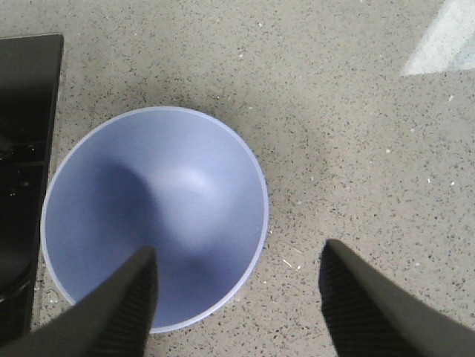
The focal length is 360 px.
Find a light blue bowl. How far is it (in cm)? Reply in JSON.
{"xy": [162, 178], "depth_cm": 30.7}
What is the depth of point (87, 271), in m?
0.255
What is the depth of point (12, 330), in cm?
28.2
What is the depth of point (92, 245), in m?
0.274
